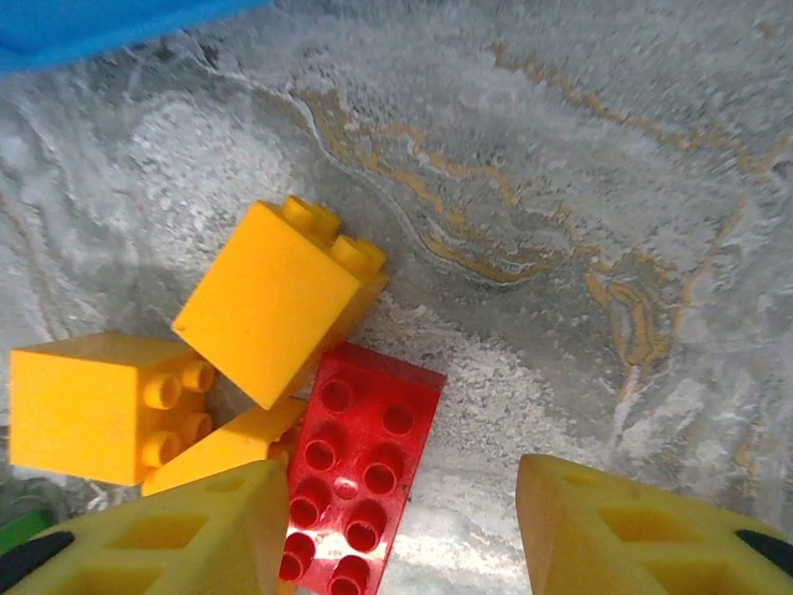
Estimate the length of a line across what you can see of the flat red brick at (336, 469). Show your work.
Physical size ≈ 3.1 cm
Opposite edges: (291, 456), (409, 492)
Size in the image = √((409 − 291)² + (492 − 456)²) = 123 px
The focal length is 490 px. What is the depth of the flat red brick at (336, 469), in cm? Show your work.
Distance = focal length × physical size ÷ size in the image = 490 × 3.1 ÷ 123 = 12.3 cm
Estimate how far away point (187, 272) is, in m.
0.15
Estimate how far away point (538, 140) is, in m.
0.13
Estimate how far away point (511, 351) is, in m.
0.13
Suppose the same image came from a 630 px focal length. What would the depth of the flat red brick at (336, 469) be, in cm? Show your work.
Distance = focal length × physical size ÷ size in the image = 630 × 3.1 ÷ 123 = 15.9 cm
